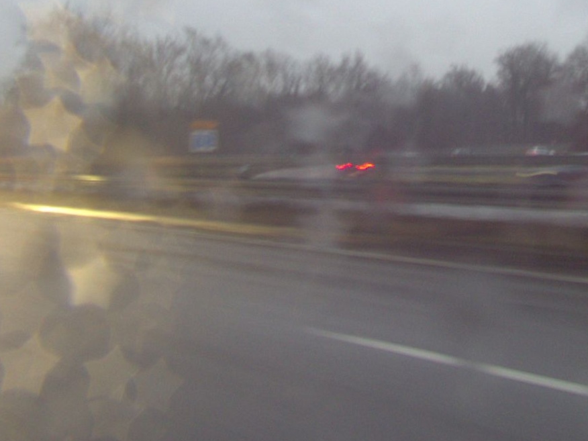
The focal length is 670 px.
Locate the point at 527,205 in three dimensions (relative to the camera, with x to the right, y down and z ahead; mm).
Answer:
(3535, -203, 9847)

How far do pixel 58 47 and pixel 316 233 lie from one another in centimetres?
6593

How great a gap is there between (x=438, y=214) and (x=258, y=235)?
3453 mm

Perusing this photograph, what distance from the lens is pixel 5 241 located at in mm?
12548

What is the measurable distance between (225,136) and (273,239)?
30000 millimetres

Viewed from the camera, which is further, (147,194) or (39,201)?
(39,201)

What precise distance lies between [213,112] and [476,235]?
33.0 m

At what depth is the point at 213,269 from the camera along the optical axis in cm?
4164

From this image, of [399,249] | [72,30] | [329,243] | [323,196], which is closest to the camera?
[399,249]

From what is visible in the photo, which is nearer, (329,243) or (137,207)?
(329,243)

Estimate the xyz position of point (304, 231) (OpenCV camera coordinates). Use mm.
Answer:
(209, 184, 12178)

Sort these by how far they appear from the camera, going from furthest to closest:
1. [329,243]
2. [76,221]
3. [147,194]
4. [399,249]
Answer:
[147,194], [76,221], [329,243], [399,249]

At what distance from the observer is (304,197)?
43.7 ft

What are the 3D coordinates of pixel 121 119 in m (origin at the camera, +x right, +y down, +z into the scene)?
(-16.39, -9.59, 65.72)

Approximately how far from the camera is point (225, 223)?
13821mm

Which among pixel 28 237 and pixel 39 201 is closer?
pixel 28 237

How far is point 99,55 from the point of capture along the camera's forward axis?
65.1 m

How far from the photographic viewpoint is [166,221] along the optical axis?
15.4 metres

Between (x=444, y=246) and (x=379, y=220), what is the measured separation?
82.8 inches

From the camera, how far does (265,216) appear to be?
14.1m

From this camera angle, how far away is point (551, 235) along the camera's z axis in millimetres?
9549

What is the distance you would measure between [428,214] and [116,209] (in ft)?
28.6

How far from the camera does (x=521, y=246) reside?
931 cm
